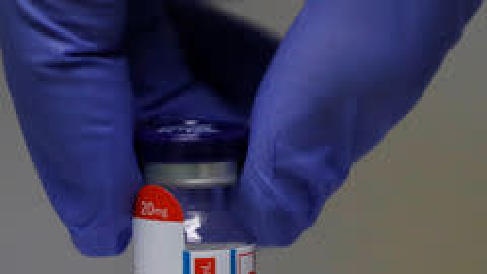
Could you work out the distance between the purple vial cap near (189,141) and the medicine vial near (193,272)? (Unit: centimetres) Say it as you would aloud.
two centimetres

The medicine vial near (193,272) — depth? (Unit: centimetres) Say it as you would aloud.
twenty-five centimetres

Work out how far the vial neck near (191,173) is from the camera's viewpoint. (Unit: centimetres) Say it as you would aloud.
twenty-five centimetres

